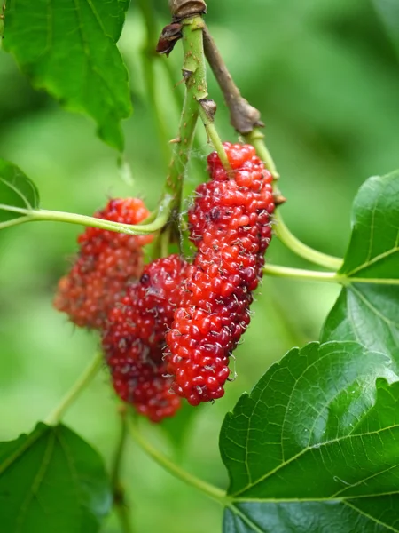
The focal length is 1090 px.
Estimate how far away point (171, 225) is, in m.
0.14
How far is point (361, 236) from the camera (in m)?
0.15
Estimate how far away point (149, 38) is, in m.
0.18
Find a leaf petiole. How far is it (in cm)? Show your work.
Position in the image: (174, 466)
Edges: (129, 429), (226, 504)
Size in pixels = √((226 - 129)² + (504 - 429)²) = 123 px
Real size ≈ 1.7 cm
Distance from the camera = focal length · real size / size in pixels = 1090 · 1.7 / 123 = 15.1 cm
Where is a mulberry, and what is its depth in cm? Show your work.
Position in the image: (220, 273)
Edges: (191, 404), (248, 145)
Size in pixels = √((248 - 191)² + (404 - 145)²) = 265 px
Real size ≈ 3.1 cm
Distance from the camera = focal length · real size / size in pixels = 1090 · 3.1 / 265 = 12.8 cm
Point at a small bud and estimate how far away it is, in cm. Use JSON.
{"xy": [168, 38], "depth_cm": 13.2}
